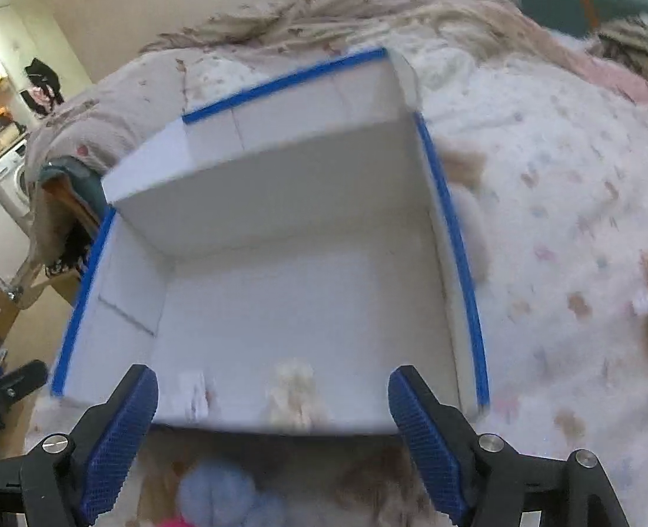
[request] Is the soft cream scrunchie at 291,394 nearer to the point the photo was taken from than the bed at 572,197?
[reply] yep
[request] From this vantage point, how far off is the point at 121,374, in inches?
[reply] 12.8 in
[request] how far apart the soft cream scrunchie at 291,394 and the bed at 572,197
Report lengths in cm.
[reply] 38.8 cm
